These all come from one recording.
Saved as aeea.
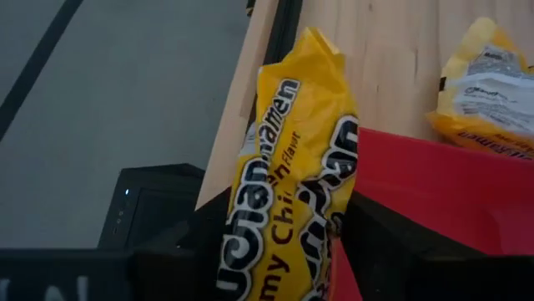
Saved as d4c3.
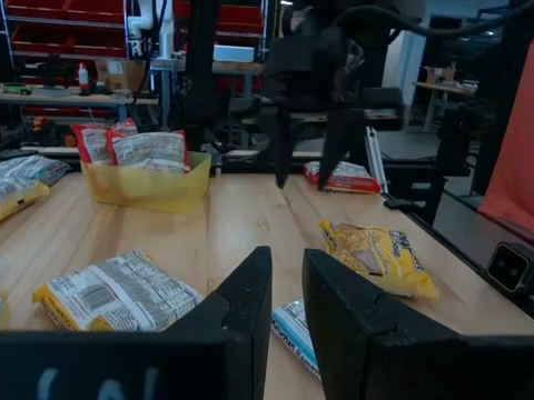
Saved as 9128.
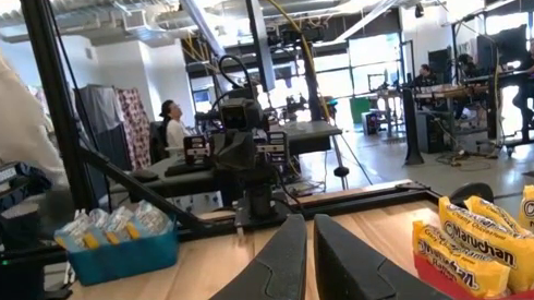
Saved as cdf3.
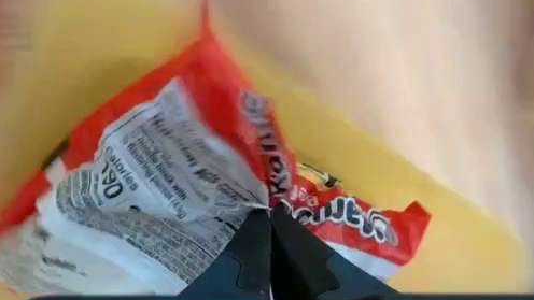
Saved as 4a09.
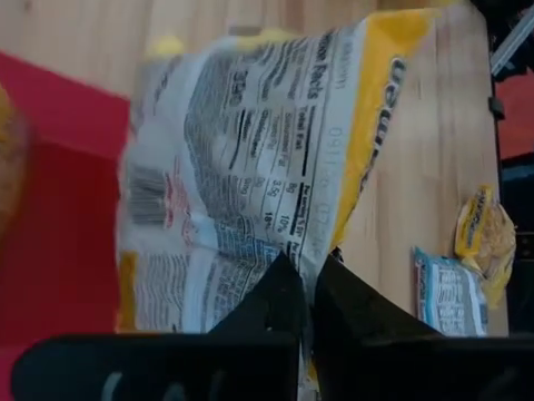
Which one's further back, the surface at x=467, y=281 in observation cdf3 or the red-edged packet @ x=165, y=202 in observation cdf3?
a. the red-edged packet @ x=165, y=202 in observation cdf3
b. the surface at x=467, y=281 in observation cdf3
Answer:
b
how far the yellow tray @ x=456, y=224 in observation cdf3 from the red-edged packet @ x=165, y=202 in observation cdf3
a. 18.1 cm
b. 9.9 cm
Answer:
a
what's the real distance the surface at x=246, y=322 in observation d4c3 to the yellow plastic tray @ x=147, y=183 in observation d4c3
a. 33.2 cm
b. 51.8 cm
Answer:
b
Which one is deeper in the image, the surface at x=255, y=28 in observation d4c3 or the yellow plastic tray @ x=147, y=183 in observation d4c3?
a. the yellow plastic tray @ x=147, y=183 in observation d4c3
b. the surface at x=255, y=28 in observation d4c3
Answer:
b
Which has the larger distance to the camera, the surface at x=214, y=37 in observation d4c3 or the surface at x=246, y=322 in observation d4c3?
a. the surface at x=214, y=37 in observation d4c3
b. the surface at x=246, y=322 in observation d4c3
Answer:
a
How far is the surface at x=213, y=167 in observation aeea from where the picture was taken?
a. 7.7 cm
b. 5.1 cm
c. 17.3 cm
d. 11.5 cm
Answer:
c
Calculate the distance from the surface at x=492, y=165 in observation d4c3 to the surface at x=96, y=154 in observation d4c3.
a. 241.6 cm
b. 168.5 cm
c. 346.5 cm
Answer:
c
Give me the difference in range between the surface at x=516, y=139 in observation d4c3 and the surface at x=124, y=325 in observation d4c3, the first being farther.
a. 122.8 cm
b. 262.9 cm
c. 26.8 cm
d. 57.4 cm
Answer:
b
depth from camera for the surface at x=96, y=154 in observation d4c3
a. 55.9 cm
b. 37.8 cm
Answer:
a
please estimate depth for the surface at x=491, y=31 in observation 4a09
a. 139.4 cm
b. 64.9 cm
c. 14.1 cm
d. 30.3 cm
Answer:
b
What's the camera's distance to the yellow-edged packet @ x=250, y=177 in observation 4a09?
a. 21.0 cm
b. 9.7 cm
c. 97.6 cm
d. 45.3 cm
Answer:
b
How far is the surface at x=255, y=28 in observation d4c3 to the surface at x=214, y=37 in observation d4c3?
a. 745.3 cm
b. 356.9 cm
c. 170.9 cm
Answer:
b
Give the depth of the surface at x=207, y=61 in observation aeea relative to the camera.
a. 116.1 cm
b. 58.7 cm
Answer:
a
